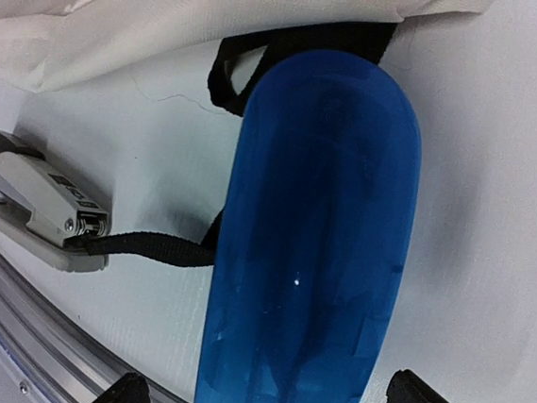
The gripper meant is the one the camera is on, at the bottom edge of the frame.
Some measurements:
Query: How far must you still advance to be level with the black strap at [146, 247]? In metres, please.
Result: Looks like 0.049 metres.
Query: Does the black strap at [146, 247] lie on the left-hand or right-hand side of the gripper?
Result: My answer: left.
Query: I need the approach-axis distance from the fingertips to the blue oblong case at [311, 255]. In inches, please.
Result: Estimated 0.7 inches.
